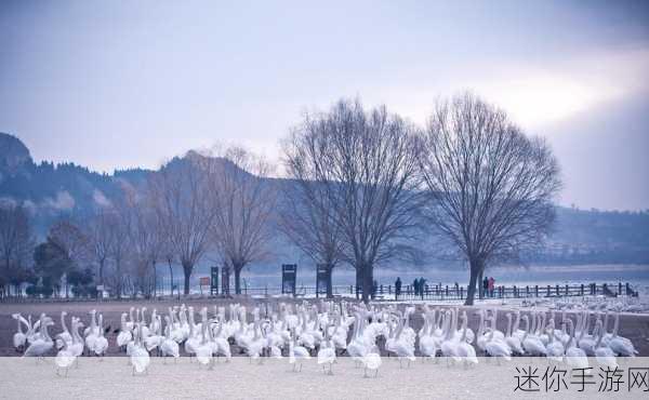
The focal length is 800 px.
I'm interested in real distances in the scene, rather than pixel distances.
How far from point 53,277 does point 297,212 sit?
65.2ft

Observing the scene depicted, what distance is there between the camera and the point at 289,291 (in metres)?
57.8

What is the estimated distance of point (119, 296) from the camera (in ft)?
189

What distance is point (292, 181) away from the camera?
5697 centimetres

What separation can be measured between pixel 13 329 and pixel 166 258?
3456 centimetres

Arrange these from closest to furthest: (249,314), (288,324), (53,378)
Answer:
(53,378) → (288,324) → (249,314)

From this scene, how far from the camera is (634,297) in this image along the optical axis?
52.5 meters

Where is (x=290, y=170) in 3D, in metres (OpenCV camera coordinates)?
(-2.36, -2.06, 55.16)

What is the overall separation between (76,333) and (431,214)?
35.0 m

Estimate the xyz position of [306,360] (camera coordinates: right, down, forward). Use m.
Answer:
(-0.49, 4.45, 22.03)

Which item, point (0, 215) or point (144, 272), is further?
point (0, 215)

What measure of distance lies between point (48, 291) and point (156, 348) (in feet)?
129

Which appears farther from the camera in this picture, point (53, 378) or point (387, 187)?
point (387, 187)

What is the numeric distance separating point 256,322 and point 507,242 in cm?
3304

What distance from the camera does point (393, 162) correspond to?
51.3 metres

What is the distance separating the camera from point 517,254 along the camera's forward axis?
51.2 metres

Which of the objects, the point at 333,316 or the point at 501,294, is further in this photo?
the point at 501,294

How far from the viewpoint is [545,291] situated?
6519 centimetres

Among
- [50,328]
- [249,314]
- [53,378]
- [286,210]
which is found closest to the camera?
[53,378]

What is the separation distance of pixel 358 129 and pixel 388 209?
556cm

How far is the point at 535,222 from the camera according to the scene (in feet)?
169

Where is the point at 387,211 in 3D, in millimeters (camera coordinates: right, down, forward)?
(4104, 737, 51562)

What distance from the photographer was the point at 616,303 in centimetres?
4425
